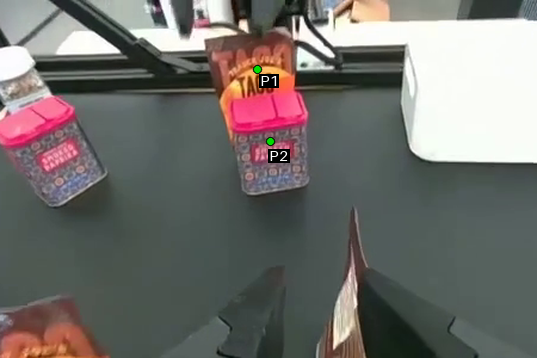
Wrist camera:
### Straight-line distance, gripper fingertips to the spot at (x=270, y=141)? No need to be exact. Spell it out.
twenty-four centimetres

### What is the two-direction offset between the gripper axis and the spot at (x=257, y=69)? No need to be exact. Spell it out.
left four centimetres, up six centimetres

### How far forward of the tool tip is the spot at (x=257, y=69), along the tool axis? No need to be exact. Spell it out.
twenty-seven centimetres

